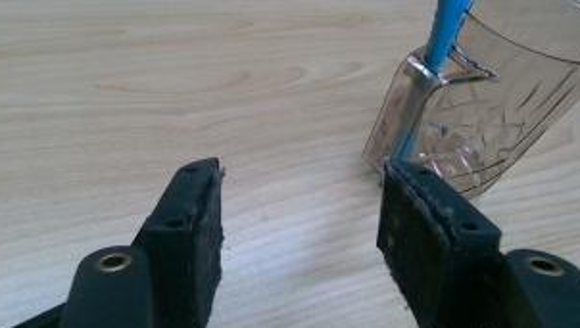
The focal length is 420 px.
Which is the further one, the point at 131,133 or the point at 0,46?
the point at 0,46

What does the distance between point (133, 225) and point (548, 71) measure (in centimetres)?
19.2

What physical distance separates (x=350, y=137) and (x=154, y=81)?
0.428ft

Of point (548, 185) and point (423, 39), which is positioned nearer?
point (548, 185)

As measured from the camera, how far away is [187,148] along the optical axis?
9.19 inches

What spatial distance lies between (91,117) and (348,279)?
16.7 cm

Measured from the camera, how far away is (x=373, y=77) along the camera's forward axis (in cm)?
31.7

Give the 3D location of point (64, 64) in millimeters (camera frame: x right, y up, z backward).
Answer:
(-144, 64, -256)

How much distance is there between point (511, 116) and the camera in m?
0.195

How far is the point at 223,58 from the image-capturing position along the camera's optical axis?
0.294 m

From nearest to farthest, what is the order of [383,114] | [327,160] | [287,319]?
[287,319]
[383,114]
[327,160]

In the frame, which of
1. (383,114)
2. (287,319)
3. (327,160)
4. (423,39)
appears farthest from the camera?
(423,39)

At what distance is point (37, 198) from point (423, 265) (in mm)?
183

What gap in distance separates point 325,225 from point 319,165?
0.041 meters

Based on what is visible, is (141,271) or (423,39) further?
(423,39)

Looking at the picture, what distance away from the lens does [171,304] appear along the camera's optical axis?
76mm

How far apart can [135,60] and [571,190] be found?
29.8 cm

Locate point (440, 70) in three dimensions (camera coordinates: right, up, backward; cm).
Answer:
(6.3, 4.0, -18.1)

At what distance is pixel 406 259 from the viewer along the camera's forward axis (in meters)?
0.091

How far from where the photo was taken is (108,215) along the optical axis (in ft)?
0.640

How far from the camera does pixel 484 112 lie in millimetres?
197

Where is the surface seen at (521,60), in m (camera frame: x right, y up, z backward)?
(0.094, 0.042, -0.175)

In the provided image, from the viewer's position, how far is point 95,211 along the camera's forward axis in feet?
0.638
